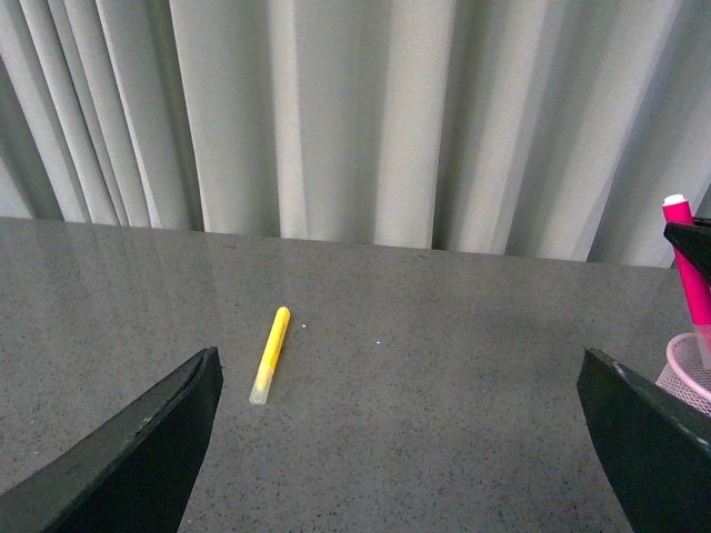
- Determine the axial distance between the fingertips and the yellow marker @ (268, 365). (in cm) Answer in a sentence.
- That'd be 25.2 cm.
- how far do the fingers have to go forward to get to the pink pen @ (678, 211)
(in cm) Answer in a sentence.
- It's 19.5 cm.
- How far do I need to slide sideways to line up with the pink pen @ (678, 211)? (in cm) Tell me briefly.
- From here, 20.5 cm right.
- Relative to the gripper, how far over to the left or right is the yellow marker @ (268, 365)? (in cm) Tell me briefly.
- Best guess: 9.3 cm left.
